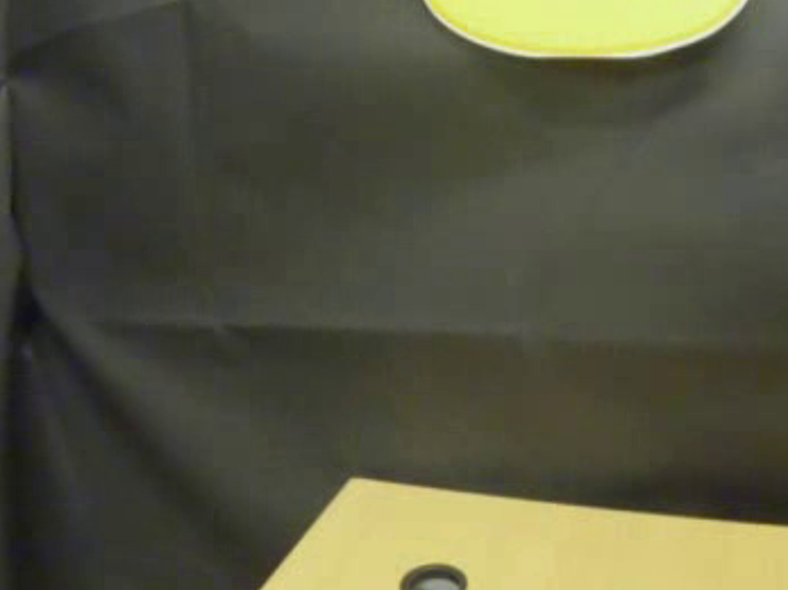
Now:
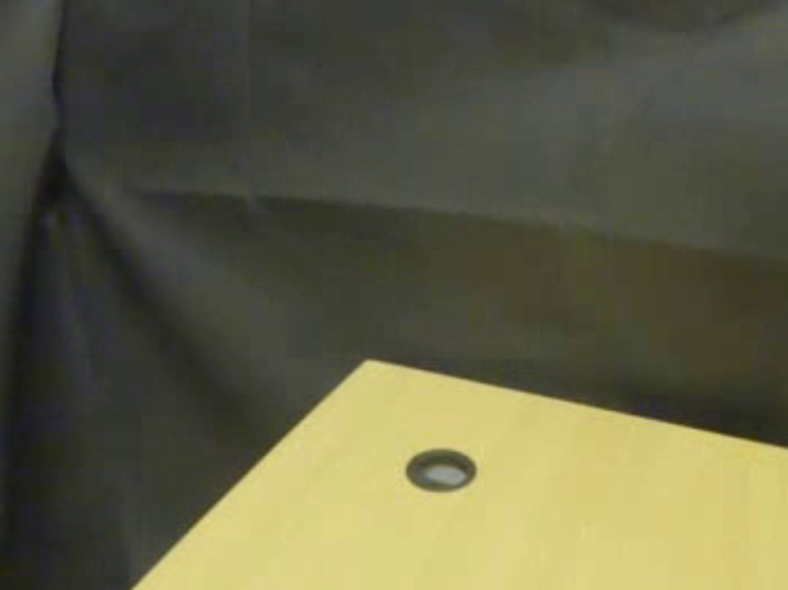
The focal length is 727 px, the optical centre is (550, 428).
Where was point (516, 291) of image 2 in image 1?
[487, 399]
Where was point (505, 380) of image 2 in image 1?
[488, 488]
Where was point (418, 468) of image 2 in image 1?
[413, 583]
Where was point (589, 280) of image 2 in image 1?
[556, 382]
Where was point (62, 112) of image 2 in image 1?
[27, 244]
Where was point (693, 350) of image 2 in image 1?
[666, 439]
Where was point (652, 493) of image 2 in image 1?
[643, 585]
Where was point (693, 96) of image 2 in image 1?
[634, 192]
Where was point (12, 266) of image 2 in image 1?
out of view
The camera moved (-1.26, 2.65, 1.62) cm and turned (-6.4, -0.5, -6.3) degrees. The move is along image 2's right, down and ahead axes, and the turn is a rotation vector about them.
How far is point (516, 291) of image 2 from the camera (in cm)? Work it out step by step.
Same point in image 1: (487, 399)
Lens distortion: too large to triangulate
Depth ~ 59.6 cm
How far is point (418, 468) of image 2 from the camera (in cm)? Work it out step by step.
Same point in image 1: (413, 583)
Lens distortion: too large to triangulate
Depth ~ 52.8 cm
